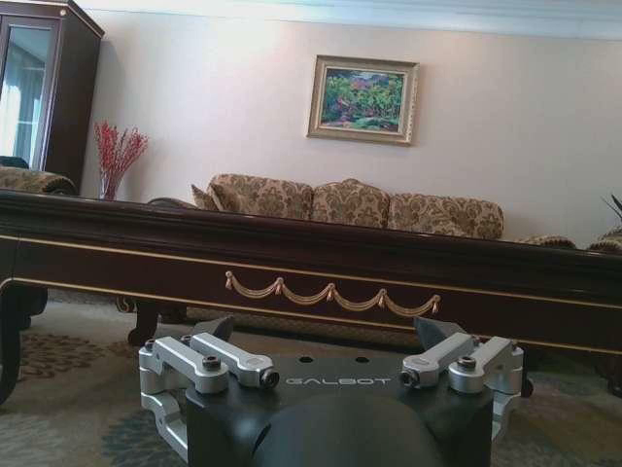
Prompt: Tell me: the table located at [293, 253] or the point at [160, 43], which is nearer the camera? Tell me briefly.
Response: The table located at [293, 253] is nearer the lens.

Prompt: Roughly how far is the table located at [293, 253] from the point at [29, 151] in the actual scene? Tell me briefly.
Response: About 2.91 metres.

Prompt: Range to the point at [372, 195]? Tell me briefly.
Response: Roughly 2.64 metres from the viewpoint.

Prompt: I need to know: is the point at [60, 85] nearer the camera than the point at [99, 237] is? Reply YES or NO.
Response: NO

Prompt: Depth comparison between the point at [584, 233] and the point at [336, 231]: which is farther? Tell me briefly.
Response: The point at [584, 233] is more distant.

Prompt: camera to the point at [29, 151] distance pls
Tell me briefly.
Response: Roughly 2.79 metres from the viewpoint.

Prompt: How far do you reckon the point at [584, 233] is from the point at [160, 43]? Tell me briefly.
Response: Straight line: 3.58 metres.

